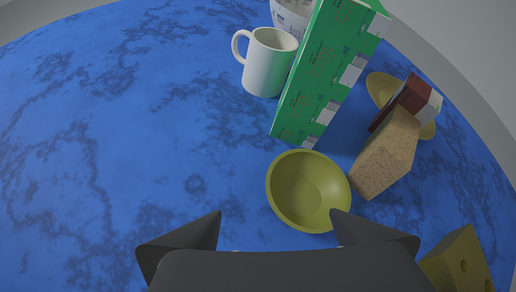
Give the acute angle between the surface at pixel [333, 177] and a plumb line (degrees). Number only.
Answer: 37
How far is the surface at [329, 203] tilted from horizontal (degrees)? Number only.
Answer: 39
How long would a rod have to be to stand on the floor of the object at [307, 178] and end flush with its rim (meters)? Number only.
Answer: 0.026
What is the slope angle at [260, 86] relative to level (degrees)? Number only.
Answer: 89
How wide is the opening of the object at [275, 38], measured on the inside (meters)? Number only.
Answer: 0.064
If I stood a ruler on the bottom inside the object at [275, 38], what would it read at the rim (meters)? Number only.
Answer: 0.089
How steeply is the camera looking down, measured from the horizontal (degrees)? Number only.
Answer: 53
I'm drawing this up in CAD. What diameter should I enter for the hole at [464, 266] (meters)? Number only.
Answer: 0.020
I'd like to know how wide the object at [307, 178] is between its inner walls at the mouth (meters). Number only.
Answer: 0.097
